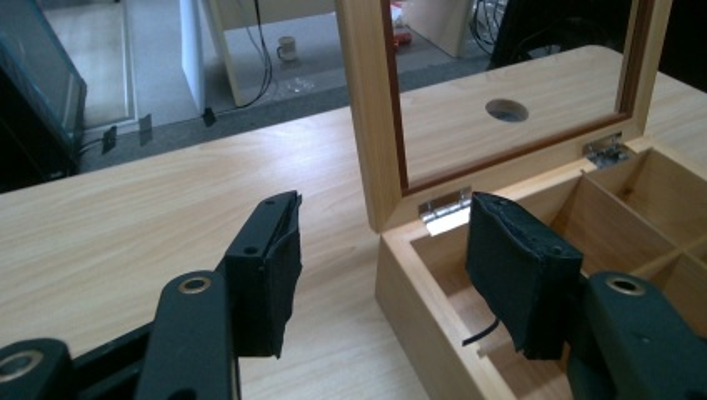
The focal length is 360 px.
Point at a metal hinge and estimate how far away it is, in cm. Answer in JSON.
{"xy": [604, 152], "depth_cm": 25.9}
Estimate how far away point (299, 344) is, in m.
0.24
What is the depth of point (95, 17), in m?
2.31
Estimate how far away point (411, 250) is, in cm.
20.1
